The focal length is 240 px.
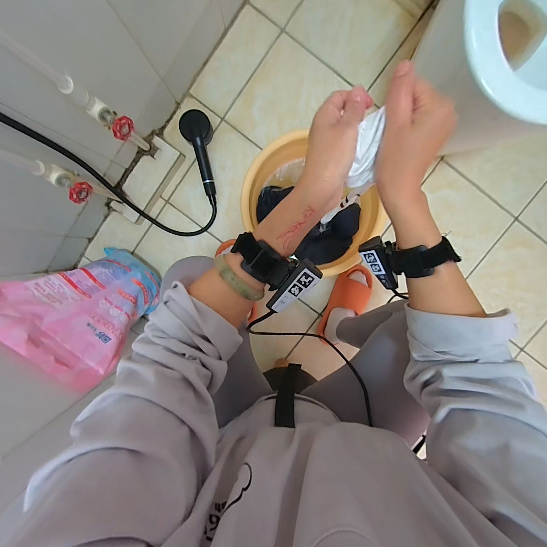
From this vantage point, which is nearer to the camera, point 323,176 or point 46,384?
point 323,176

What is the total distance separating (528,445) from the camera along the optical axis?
7.91 inches

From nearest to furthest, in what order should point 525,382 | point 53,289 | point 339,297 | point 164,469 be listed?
1. point 164,469
2. point 525,382
3. point 53,289
4. point 339,297

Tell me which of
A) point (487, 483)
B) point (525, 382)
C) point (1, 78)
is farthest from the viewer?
point (1, 78)

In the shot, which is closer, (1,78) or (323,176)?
(323,176)

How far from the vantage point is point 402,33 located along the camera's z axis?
0.72 m

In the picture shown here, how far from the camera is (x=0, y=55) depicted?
1.279ft

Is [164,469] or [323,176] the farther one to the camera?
[323,176]

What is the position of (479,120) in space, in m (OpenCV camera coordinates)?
(0.601, -0.447, 0.712)

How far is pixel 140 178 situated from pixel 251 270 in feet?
2.27

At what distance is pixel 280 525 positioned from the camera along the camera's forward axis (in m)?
0.18

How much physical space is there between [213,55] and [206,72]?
5.0 cm

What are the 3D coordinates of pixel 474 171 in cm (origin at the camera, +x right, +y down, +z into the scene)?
(63.8, -32.2, 77.3)

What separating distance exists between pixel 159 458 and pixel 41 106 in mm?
642

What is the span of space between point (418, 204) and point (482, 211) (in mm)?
759

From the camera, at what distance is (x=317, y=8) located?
73.5cm

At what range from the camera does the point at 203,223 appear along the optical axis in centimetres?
77.6

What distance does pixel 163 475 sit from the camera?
0.16 m

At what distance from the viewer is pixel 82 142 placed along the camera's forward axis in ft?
1.84

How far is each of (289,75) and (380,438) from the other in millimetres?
889

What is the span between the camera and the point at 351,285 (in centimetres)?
74.2

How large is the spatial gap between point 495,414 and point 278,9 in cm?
106.9

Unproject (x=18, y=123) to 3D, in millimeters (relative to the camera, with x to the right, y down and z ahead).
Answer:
(-442, -260, 423)
